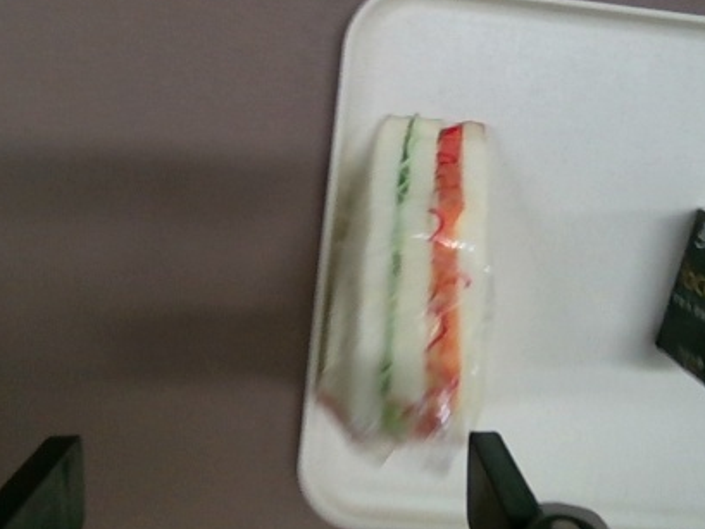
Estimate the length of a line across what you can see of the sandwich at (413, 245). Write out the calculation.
Actual size ≈ 13.6 cm
Edge pixels: (391, 450), (428, 120)
Size in the image = √((428 - 391)² + (450 - 120)²) = 332 px
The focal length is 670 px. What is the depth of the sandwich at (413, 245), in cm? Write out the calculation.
Distance = focal length · actual size / size in the image = 670 · 13.6 / 332 = 27.4 cm
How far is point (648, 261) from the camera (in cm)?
33.2
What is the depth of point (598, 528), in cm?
11.4
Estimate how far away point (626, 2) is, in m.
0.32
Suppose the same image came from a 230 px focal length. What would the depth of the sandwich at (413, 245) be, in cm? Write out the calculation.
Distance = focal length · actual size / size in the image = 230 · 13.6 / 332 = 9.4 cm
